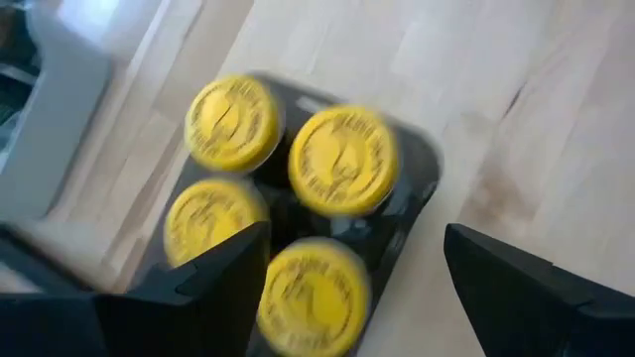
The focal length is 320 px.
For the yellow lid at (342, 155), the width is 5 centimeters.
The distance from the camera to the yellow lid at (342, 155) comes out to 14 centimeters.
